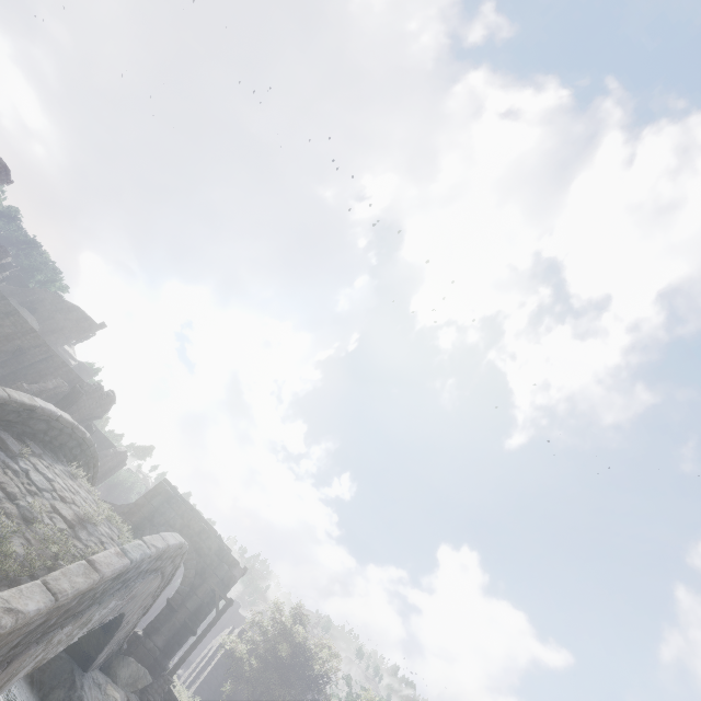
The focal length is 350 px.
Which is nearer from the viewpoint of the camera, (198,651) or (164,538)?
(164,538)

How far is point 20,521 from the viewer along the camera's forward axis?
5105 mm

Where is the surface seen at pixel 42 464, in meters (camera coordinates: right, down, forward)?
(-5.94, 2.21, 6.76)

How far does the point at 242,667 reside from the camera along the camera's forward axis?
24.2 metres

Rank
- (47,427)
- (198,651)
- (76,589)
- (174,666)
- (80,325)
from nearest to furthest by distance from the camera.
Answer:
1. (76,589)
2. (47,427)
3. (174,666)
4. (198,651)
5. (80,325)

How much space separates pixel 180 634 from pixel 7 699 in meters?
11.3

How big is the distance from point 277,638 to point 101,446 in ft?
96.4

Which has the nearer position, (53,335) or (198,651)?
(198,651)

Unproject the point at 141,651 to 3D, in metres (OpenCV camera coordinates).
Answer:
(-10.00, 14.41, 16.80)

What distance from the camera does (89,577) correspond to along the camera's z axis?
4.30m

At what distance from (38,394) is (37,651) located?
971 inches

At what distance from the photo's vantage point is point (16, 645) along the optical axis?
12.6ft

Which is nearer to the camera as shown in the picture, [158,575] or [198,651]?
[158,575]

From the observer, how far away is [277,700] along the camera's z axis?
23.8m

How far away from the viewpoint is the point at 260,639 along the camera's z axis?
2583cm

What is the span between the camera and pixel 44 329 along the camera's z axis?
63.5 m

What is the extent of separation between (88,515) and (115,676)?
10656 mm

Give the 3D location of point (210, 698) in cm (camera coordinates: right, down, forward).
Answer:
(-1136, 2828, 2850)

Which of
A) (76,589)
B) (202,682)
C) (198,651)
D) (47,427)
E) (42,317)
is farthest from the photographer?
(42,317)

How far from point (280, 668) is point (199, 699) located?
22.3 feet

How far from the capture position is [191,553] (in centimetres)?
2011

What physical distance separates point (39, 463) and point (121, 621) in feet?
16.0

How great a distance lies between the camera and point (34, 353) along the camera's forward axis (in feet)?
109
